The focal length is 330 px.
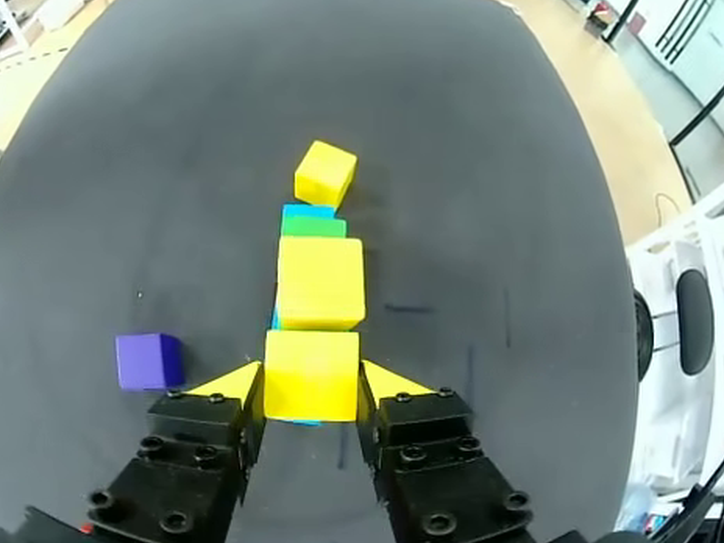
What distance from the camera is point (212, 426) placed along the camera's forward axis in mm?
62

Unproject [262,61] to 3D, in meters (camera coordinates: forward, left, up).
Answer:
(0.254, 0.089, 0.197)

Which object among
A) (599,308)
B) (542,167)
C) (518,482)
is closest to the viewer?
(518,482)

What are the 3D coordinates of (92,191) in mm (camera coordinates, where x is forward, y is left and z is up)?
(189, 209, 60)

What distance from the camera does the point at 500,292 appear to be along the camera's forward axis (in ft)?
0.739

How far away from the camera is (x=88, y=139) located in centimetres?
20.0

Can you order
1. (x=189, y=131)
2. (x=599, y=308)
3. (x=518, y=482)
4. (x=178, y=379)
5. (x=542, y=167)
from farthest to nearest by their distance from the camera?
1. (x=542, y=167)
2. (x=599, y=308)
3. (x=189, y=131)
4. (x=518, y=482)
5. (x=178, y=379)

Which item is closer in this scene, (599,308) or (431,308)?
(431,308)

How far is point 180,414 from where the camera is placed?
0.204 ft

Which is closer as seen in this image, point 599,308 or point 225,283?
point 225,283

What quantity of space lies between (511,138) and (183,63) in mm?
329

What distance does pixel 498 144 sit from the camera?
0.270 metres

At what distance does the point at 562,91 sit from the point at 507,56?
89 millimetres

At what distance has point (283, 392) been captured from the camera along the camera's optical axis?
0.099m

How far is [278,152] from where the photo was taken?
0.226m

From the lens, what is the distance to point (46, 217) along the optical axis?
17.4 cm

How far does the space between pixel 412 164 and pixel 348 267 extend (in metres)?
0.157

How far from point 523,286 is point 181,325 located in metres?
0.239

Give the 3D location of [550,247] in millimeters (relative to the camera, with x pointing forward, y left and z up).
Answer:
(247, -160, 17)

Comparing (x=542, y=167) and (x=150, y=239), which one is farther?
(x=542, y=167)

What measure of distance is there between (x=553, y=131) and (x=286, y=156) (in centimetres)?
28.7

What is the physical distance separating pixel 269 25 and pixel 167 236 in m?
0.259

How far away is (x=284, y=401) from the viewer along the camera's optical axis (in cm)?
9.8
